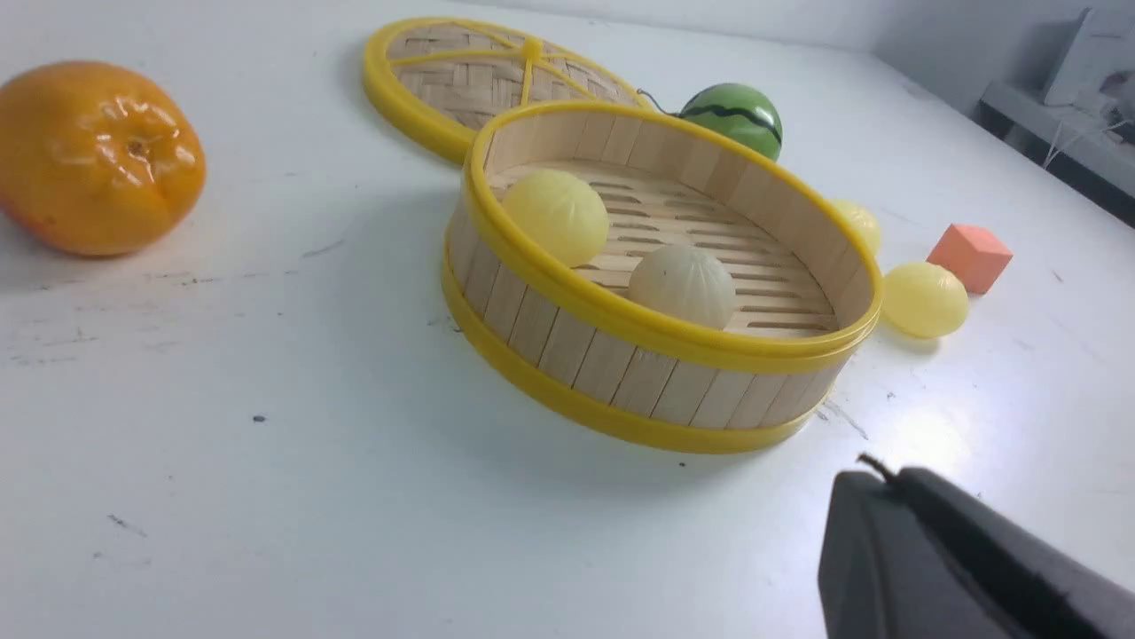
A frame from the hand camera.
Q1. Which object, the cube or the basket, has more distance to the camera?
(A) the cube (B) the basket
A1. (A) the cube

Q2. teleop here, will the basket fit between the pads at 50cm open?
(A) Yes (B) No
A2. (A) Yes

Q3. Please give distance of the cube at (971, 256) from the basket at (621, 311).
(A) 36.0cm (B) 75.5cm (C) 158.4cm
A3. (A) 36.0cm

